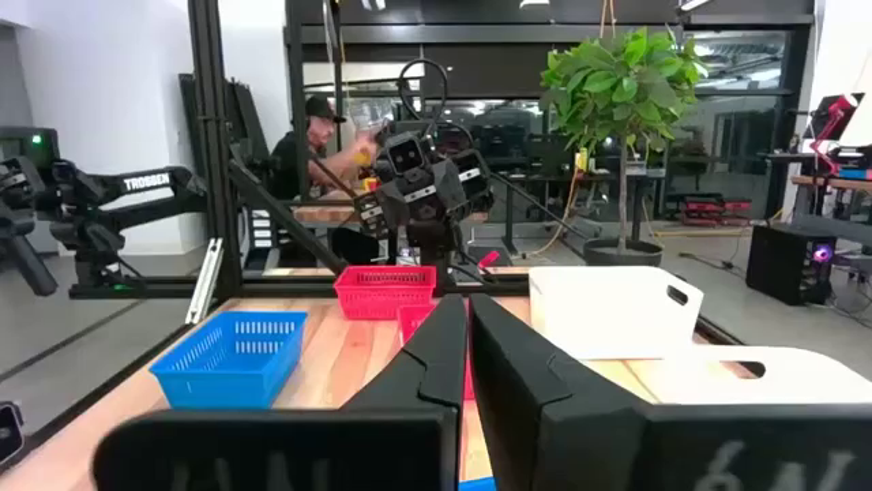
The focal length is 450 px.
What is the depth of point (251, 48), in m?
4.104
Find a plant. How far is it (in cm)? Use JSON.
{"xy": [619, 81], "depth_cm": 57.3}
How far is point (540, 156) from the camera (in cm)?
463.2
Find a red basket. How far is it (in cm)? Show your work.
Position in the image: (376, 288)
Edges: (337, 293), (432, 293)
Span in the image = 432 - 337 = 95 px
True span ~ 14.4 cm
Depth = focal length * true span / span in the image = 450 * 14.4 / 95 = 68.2 cm
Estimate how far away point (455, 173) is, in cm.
60.4
